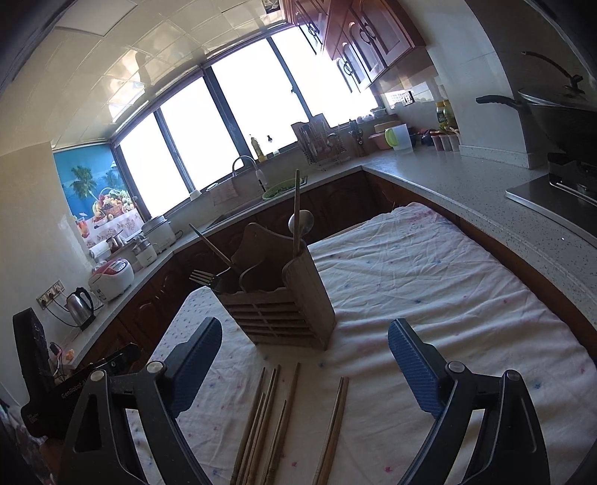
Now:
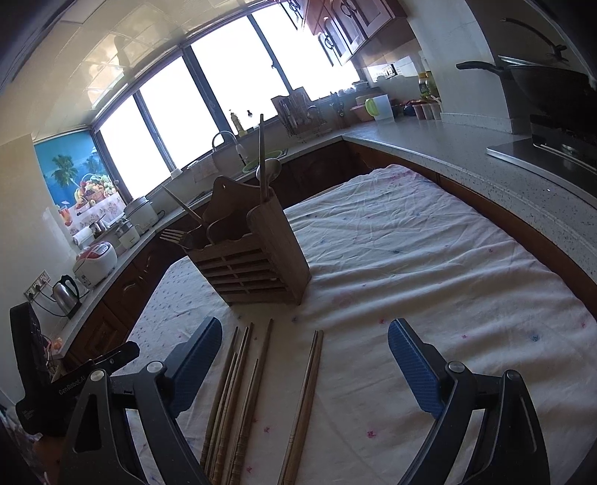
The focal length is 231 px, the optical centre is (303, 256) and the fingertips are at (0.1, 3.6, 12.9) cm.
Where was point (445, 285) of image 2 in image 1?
[461, 338]
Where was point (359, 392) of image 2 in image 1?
[379, 434]
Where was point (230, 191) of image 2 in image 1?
[261, 239]
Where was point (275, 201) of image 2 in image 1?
[307, 254]
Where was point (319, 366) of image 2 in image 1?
[344, 409]
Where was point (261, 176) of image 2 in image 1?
[294, 228]
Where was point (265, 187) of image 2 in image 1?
[298, 240]
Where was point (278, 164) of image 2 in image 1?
[309, 214]
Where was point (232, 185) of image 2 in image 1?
[264, 234]
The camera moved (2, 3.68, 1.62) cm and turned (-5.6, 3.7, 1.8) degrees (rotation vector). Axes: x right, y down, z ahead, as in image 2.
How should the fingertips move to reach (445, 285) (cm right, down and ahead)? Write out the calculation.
Same point in image 1: (461, 338)
Lens distortion: too large to triangulate
Depth ≈ 21.6 cm
Right of the camera ≈ 15.5 cm
Down from the camera ≈ 3.2 cm
From the fingertips = (right, down, depth) - fingertips = (15.5, 3.2, 21.6) - (0.1, 3.6, 12.9) = (15.4, -0.4, 8.7) cm
Is that point where the fingertips would close? no
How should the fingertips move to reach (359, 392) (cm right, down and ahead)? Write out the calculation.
Same point in image 1: (379, 434)
Lens distortion: too large to triangulate
Depth ≈ 17.2 cm
Right of the camera ≈ 4.9 cm
Down from the camera ≈ 11.9 cm
From the fingertips = (right, down, depth) - fingertips = (4.9, 11.9, 17.2) - (0.1, 3.6, 12.9) = (4.8, 8.3, 4.3) cm
Is that point where the fingertips would close? no
